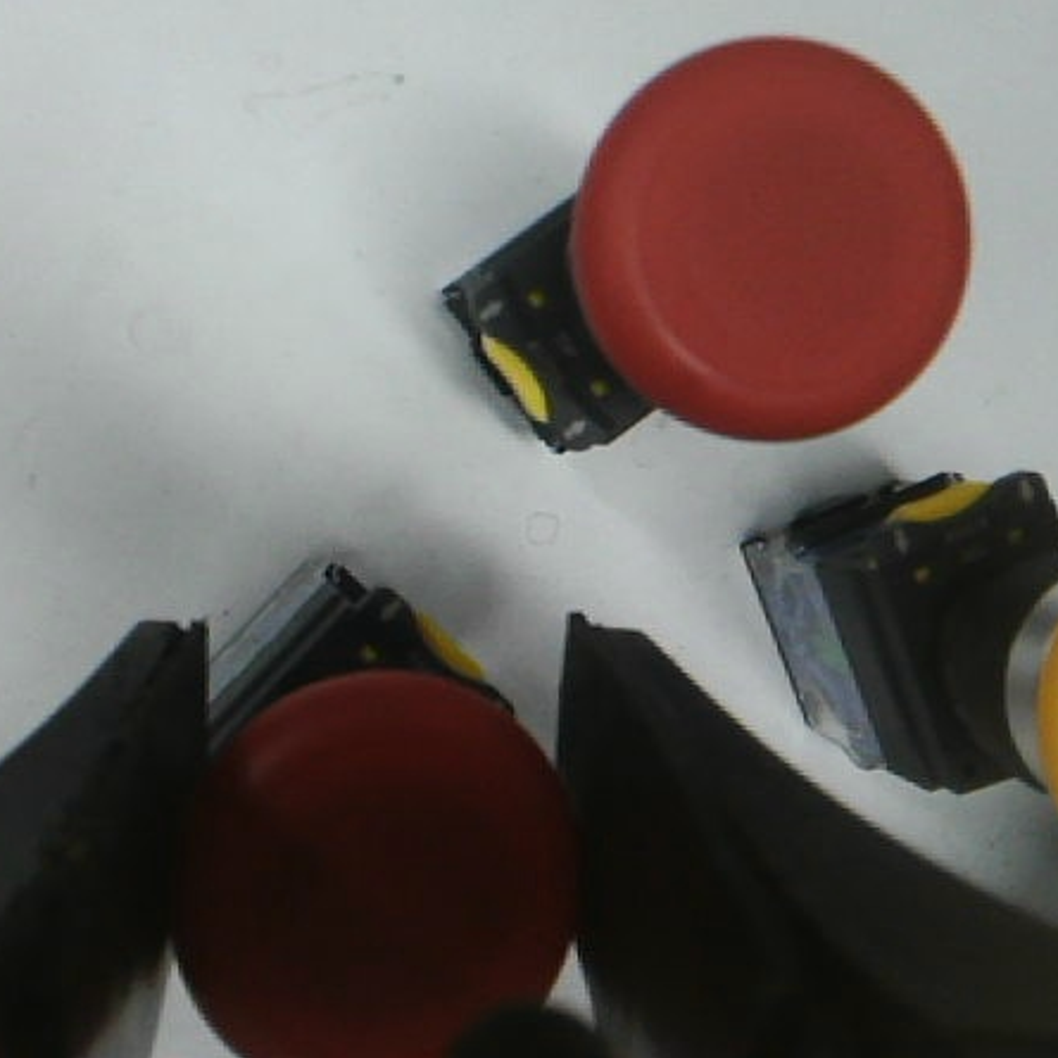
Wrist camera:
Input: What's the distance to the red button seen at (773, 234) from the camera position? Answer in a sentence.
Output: The camera is 4.3 inches from the red button seen at (773, 234).
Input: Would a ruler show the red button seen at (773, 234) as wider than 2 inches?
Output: No.
